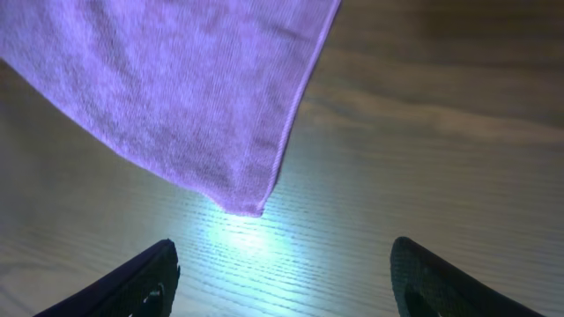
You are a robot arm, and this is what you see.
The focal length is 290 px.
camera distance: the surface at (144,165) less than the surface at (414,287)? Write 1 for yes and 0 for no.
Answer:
0
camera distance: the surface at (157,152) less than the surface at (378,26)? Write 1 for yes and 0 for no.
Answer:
0
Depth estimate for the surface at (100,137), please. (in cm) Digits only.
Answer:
25.0
